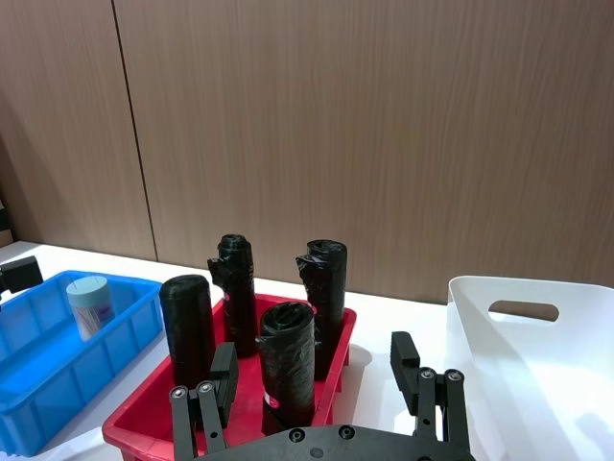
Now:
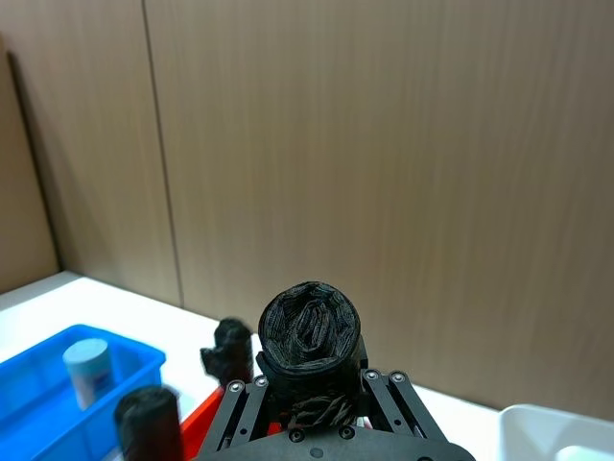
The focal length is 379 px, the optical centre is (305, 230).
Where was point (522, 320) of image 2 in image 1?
[458, 227]
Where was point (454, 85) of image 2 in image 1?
[401, 37]
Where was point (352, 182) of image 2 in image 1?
[319, 124]
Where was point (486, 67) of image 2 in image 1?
[425, 21]
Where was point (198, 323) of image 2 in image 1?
[176, 271]
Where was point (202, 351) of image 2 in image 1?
[210, 261]
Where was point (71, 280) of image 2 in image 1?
[31, 248]
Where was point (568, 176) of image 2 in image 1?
[487, 107]
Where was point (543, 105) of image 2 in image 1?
[468, 51]
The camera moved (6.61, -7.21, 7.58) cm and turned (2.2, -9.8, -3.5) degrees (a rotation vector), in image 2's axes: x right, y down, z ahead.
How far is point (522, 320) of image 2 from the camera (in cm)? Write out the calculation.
Match in image 1: (458, 227)
Lens distortion: small
Without the rotation = (458, 227) rotated by (-2.2, 9.8, 3.5) degrees = (539, 254)
Parallax in y = 254 - 320 = -66 px
Pixels from centre = 254 - 230 = 24 px
Depth = (focal length * move down - pixels from centre * move ahead) / parallax = (379 * (-7.21) - 24 * 7.58) / (-66) = (-2732.59 - 181.92) / (-66) = -2914.51 / (-66) = 44.2 cm
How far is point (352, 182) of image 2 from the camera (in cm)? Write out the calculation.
Match in image 1: (319, 124)
Lens distortion: small
Without the rotation = (319, 124) rotated by (-2.2, 9.8, 3.5) degrees = (391, 140)
Parallax in y = 140 - 182 = -42 px
Pixels from centre = 140 - 230 = -90 px
Depth = (focal length * move down - pixels from centre * move ahead) / parallax = (379 * (-7.21) - (-90) * 7.58) / (-42) = (-2732.59 - (-682.2)) / (-42) = -2050.39 / (-42) = 48.8 cm
